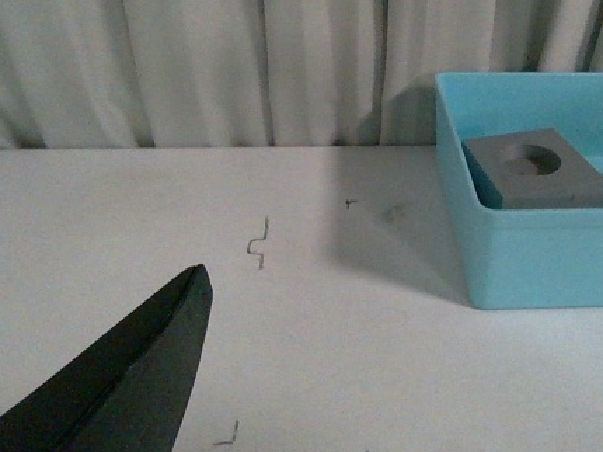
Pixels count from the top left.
Tell me the along-axis distance from the gripper's tips to the blue box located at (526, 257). -> About 0.229 meters
Lateral offset, tool tip to the blue box? -> Right 0.098 meters
